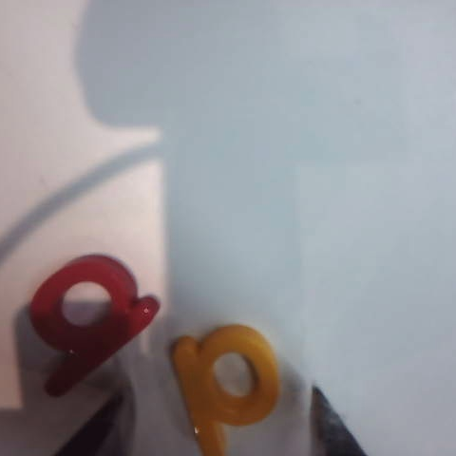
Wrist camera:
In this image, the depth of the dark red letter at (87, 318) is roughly 10cm.
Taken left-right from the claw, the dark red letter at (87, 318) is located 3cm left.
